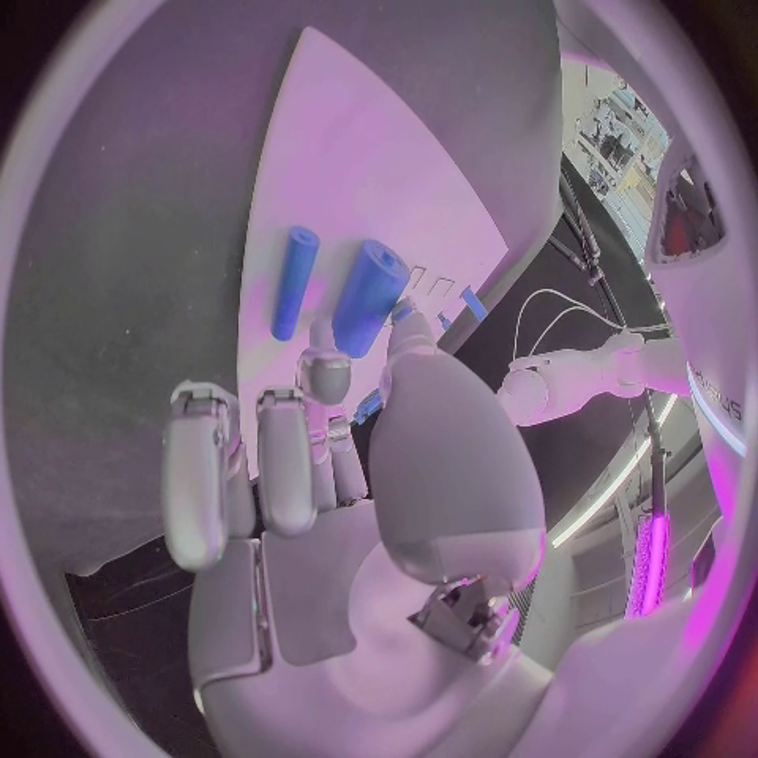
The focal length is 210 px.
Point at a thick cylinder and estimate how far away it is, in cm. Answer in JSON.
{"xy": [370, 296], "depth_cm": 11.9}
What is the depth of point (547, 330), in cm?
57.6
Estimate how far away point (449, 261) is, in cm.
20.2
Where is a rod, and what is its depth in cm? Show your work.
Pixel: (296, 281)
Edge pixels: (285, 339), (305, 229)
Apparent size = √((305 - 285)² + (339 - 229)²) = 112 px
Real size ≈ 4.8 cm
Distance from the camera = focal length · real size / apparent size = 210 · 4.8 / 112 = 9.0 cm
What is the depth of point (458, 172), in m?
0.119
